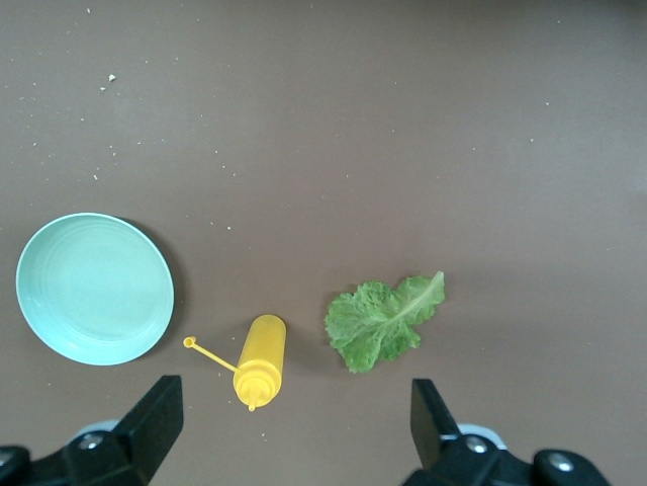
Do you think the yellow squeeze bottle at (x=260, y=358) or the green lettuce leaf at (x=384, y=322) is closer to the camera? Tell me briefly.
The yellow squeeze bottle sits closer.
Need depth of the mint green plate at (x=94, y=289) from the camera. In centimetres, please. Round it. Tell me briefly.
Close to 51 centimetres.
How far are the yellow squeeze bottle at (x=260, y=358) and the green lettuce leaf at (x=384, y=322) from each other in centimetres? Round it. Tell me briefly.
~18 centimetres
